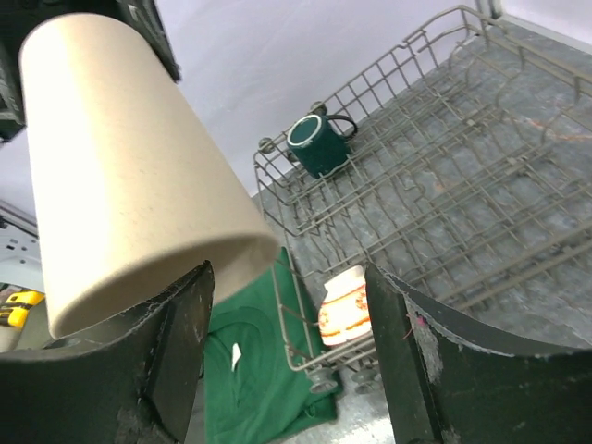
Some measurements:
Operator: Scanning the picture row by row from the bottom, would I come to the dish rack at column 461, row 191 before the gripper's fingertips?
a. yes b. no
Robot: b. no
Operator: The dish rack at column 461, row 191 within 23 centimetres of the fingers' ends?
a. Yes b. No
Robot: b. No
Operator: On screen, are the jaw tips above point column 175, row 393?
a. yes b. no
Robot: a. yes
